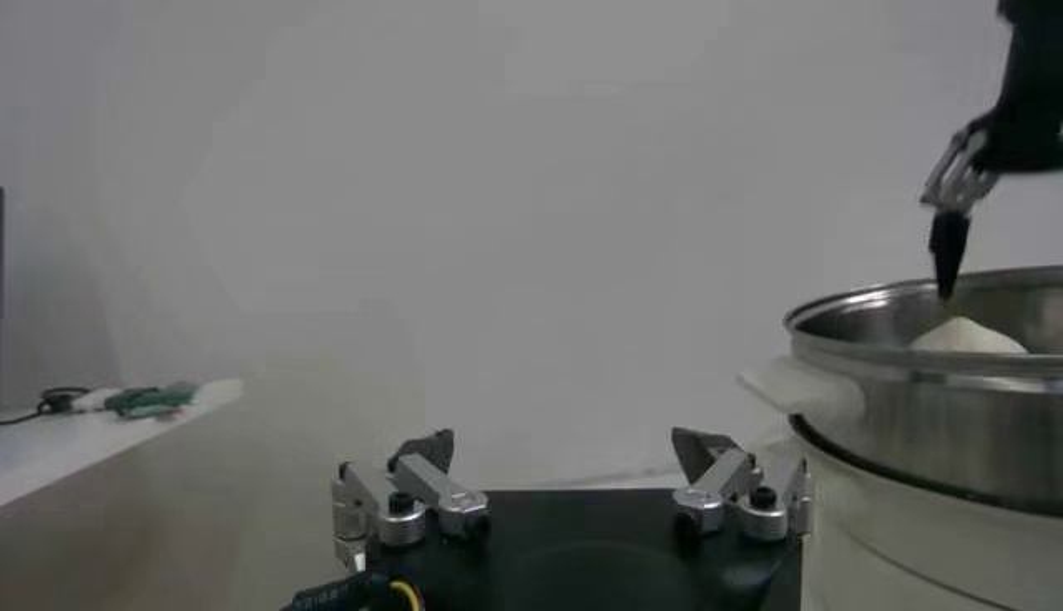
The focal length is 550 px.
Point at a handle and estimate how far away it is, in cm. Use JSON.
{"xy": [791, 384], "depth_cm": 33.6}
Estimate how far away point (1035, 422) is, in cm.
24.3
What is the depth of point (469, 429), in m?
0.71
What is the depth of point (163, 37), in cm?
66.6
